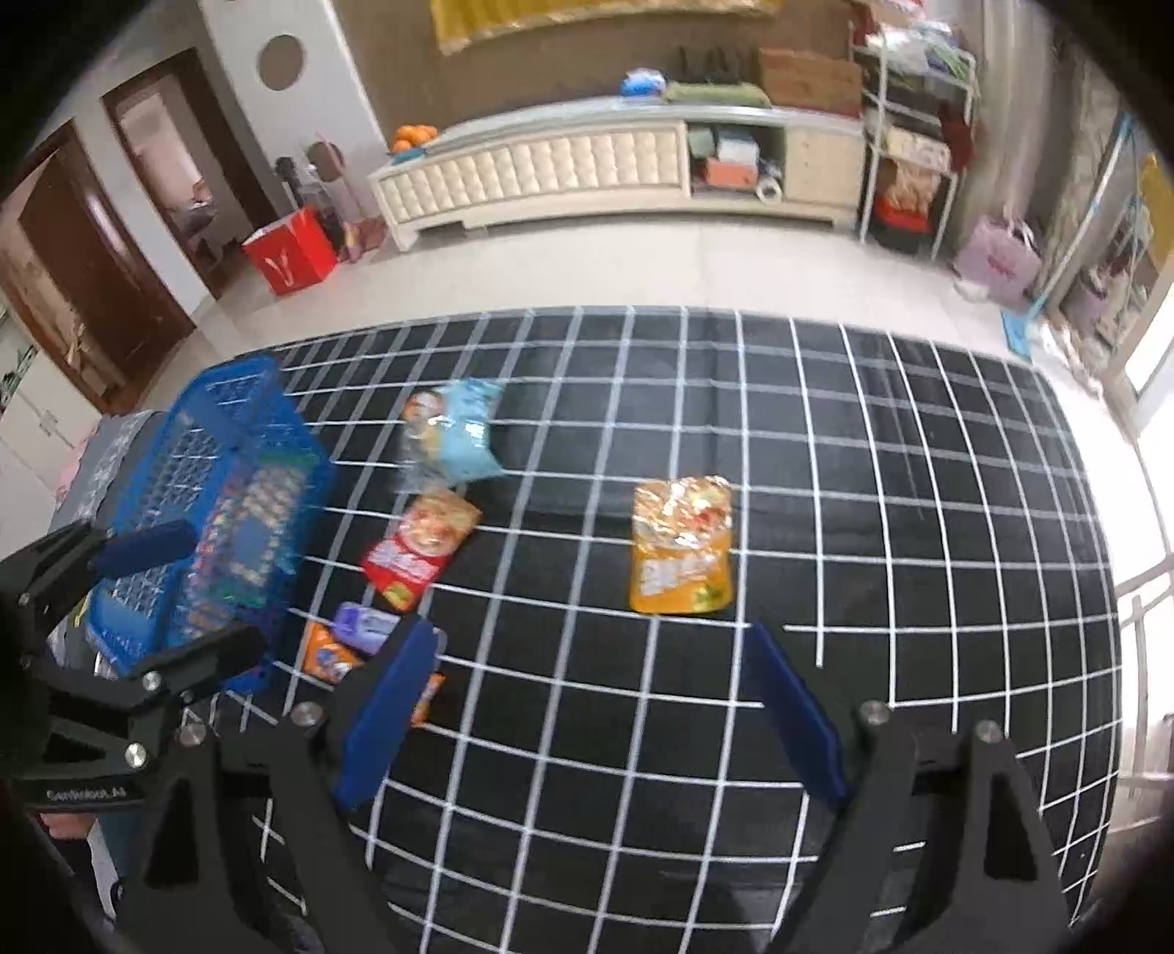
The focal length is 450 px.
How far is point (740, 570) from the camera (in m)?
0.27
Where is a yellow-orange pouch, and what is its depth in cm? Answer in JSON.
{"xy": [682, 547], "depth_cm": 27.8}
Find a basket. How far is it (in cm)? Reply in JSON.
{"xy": [213, 470], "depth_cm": 21.4}
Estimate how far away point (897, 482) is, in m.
0.28
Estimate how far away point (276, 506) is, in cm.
28.5
